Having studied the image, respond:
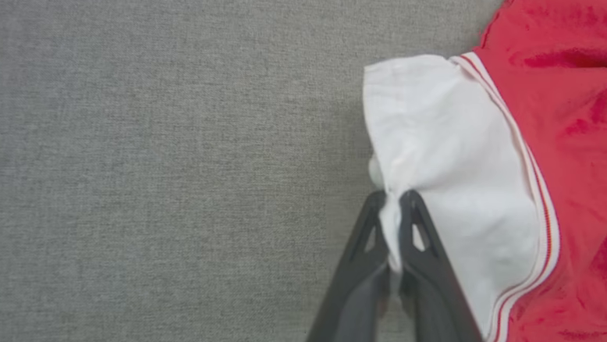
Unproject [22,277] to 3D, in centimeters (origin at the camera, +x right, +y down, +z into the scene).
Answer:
(-11.2, 4.3, 17.2)

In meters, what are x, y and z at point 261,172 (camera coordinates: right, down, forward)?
(-0.019, 0.001, 0.189)

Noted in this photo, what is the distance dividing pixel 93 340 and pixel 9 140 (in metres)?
0.095

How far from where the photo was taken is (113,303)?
0.171 m

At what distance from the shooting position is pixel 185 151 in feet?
0.628

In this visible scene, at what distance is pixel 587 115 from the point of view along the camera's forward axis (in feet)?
0.678

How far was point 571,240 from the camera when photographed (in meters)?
0.175

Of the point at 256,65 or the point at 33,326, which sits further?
the point at 256,65

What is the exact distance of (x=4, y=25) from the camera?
211 millimetres

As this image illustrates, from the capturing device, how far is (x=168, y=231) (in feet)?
0.590

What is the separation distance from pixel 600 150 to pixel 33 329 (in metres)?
0.295

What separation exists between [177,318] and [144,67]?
121 mm

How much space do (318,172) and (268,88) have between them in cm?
5.2

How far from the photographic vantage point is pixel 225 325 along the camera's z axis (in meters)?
0.170

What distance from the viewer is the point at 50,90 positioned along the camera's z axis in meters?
0.199

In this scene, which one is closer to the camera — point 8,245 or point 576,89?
point 8,245

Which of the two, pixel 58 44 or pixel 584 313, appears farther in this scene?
pixel 58 44

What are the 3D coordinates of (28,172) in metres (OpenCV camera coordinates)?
(-0.117, 0.001, 0.186)

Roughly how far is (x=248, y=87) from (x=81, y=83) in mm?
76

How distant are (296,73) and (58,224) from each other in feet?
0.414

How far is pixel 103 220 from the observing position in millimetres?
180
